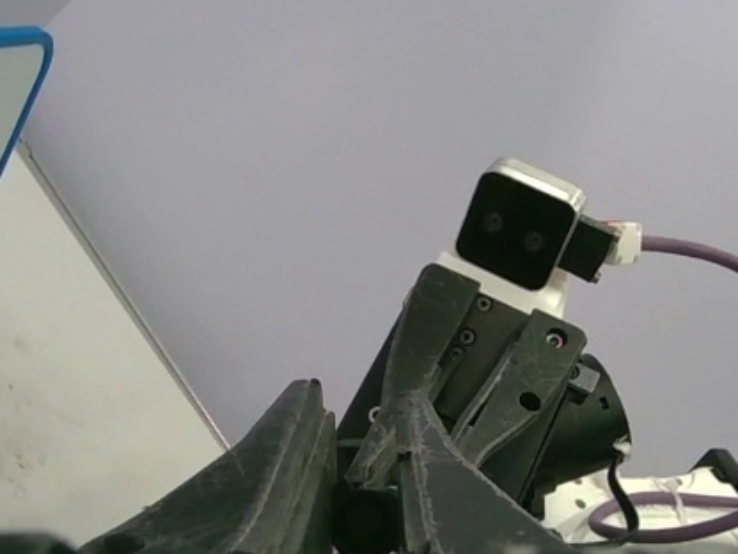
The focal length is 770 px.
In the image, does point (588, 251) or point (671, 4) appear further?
point (671, 4)

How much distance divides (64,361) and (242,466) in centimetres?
64.9

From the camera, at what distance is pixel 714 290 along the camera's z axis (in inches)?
30.49

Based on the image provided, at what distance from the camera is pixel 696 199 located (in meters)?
0.769

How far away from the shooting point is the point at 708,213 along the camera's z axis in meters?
0.766

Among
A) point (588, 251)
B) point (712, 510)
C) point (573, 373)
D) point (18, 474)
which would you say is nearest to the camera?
point (573, 373)

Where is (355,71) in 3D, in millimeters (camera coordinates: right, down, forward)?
(-14, -225, 859)

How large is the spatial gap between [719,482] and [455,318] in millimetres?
333

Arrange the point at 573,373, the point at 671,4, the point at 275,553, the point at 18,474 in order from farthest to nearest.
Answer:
the point at 671,4, the point at 18,474, the point at 573,373, the point at 275,553

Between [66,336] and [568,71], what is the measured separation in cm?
56.3

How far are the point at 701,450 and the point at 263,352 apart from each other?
491 millimetres

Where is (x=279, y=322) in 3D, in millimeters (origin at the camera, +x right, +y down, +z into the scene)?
(-102, 53, 886)

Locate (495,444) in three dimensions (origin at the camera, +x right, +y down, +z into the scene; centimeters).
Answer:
(3.8, 5.1, 23.0)

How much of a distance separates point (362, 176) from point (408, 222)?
0.241 ft

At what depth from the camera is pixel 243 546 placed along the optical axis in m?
0.072

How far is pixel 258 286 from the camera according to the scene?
2.926 feet

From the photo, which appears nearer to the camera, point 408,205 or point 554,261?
point 554,261

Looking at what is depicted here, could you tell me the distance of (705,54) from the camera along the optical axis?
766 millimetres

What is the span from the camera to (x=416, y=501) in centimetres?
8.8

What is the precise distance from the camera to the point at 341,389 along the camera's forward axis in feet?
2.846

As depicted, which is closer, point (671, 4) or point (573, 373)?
point (573, 373)

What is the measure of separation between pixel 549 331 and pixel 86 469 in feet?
1.565

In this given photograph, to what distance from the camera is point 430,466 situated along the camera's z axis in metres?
0.099
